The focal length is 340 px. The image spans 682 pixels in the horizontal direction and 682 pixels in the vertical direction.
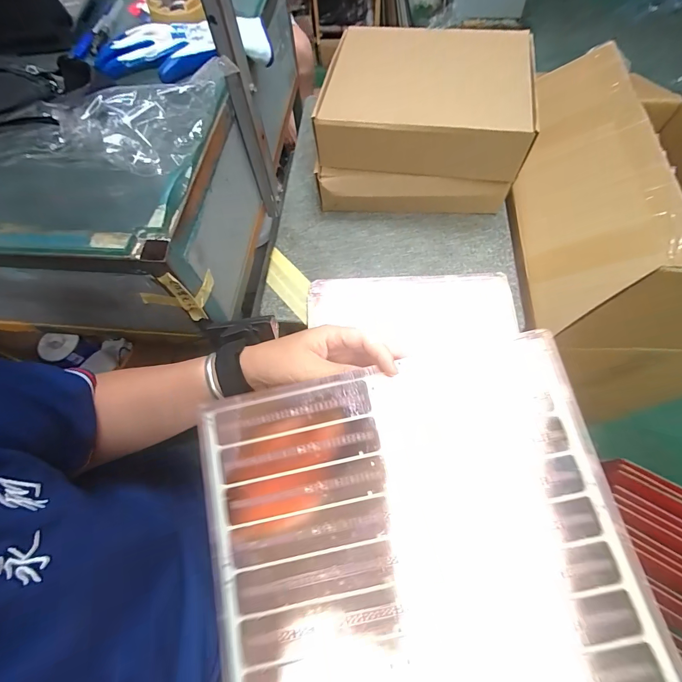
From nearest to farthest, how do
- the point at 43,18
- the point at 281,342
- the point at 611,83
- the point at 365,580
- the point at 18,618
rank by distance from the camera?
the point at 18,618
the point at 365,580
the point at 281,342
the point at 43,18
the point at 611,83

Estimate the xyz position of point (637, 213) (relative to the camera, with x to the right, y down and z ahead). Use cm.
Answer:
(43.6, -18.7, 49.7)

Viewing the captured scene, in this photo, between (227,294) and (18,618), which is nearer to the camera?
(18,618)

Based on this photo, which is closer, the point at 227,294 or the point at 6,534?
the point at 6,534

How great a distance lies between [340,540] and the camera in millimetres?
267

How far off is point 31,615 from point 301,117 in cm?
86.7

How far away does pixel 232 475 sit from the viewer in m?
0.28

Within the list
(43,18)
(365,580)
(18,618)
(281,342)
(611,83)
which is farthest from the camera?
(611,83)

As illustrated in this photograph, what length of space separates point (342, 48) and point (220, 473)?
739 millimetres

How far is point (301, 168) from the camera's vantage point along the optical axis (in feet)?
2.29

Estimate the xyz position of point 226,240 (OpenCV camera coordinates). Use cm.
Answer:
(-14.9, -13.1, 44.0)

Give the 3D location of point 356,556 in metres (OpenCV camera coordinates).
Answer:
(0.012, 0.169, 0.265)

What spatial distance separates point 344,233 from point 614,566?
21.64 inches

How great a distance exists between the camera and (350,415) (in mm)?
289

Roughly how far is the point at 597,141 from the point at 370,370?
24.21 inches

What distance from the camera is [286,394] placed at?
0.969 ft

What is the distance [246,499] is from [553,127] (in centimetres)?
79.0

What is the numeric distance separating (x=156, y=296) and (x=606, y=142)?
73.0 centimetres

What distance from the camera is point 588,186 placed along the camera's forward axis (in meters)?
0.56

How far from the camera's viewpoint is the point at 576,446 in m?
0.28

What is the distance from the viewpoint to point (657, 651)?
0.23 meters

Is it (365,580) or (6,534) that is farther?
(365,580)

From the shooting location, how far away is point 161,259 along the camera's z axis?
31.1 cm
